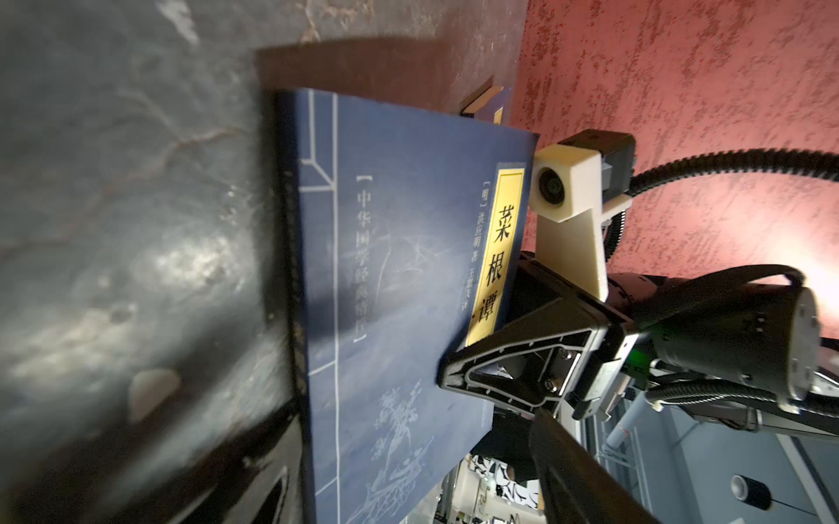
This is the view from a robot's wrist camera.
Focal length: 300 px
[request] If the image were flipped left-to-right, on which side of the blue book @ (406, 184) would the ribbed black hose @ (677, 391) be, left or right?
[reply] left
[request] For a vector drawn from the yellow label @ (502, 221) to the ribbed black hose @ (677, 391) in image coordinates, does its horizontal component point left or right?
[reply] right
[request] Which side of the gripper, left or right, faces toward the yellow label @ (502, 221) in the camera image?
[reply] right
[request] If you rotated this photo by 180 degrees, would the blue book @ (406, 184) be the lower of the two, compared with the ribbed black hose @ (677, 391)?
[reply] yes
